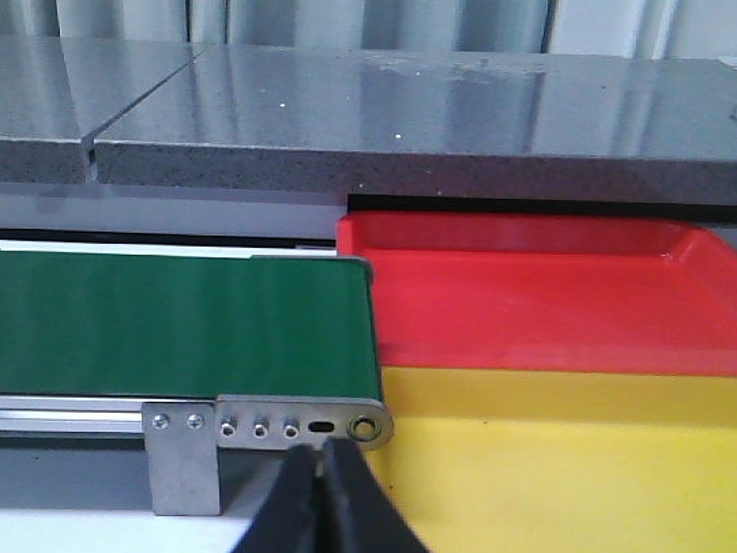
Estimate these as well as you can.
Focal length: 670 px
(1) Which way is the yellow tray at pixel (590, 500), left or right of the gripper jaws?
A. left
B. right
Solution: B
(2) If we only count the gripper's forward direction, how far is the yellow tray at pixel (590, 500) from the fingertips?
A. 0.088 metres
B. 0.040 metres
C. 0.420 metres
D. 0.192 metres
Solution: D
